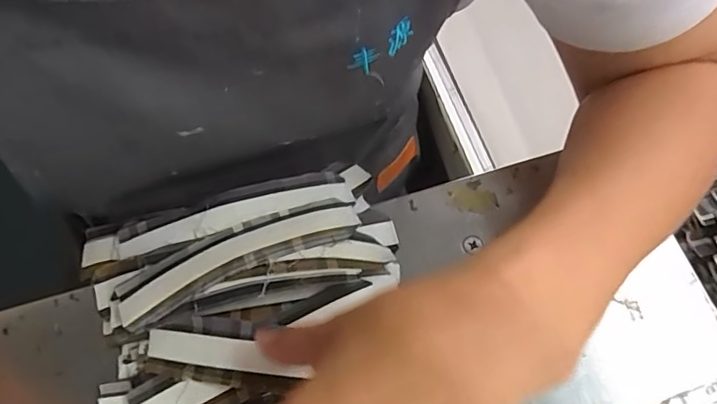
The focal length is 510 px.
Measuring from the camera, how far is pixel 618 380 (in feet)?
0.92

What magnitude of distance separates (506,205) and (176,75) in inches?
8.08

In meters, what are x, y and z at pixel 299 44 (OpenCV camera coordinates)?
(-0.027, -0.072, 0.236)

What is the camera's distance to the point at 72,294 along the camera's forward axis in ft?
0.98

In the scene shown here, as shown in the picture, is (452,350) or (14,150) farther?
(14,150)

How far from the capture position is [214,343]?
0.27 meters

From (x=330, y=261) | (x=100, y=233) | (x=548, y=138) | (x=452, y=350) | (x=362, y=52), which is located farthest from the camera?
(x=548, y=138)

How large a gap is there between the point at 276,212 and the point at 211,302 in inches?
2.47

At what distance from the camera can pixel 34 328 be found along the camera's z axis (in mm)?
294

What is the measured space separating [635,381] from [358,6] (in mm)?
243

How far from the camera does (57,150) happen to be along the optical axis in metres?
0.26

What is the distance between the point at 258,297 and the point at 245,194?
0.07m

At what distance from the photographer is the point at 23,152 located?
0.826 feet

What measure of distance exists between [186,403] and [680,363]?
0.876 feet

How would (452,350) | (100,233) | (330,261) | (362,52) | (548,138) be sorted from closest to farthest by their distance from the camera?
(452,350) → (362,52) → (330,261) → (100,233) → (548,138)

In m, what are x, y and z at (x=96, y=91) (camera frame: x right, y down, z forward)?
(-0.122, -0.051, 0.239)

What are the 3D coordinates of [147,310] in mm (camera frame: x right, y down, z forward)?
(-112, 57, 271)

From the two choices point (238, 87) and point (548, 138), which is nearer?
point (238, 87)

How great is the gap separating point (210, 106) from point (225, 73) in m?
0.02

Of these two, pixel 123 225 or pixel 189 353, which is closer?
pixel 189 353

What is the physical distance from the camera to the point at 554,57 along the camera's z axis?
47.2cm

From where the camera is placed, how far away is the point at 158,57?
230 millimetres

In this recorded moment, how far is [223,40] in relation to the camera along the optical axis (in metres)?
0.22
